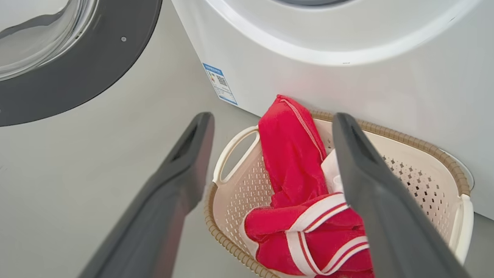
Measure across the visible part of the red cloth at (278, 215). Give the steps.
Real span: about 12.4 cm
Edge pixels: (245, 232), (328, 192)
Span in pixels = sqrt((328 - 245)^2 + (232 - 192)^2) = 92 px
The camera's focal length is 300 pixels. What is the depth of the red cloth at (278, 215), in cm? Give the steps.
Distance = focal length * real span / span in pixels = 300 * 12.4 / 92 = 40.4 cm
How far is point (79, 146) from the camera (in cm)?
82.8
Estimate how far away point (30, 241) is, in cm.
62.6
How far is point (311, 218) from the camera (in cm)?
36.0
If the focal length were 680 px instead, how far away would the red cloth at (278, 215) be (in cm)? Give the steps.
Distance = focal length * real span / span in pixels = 680 * 12.4 / 92 = 91.7 cm
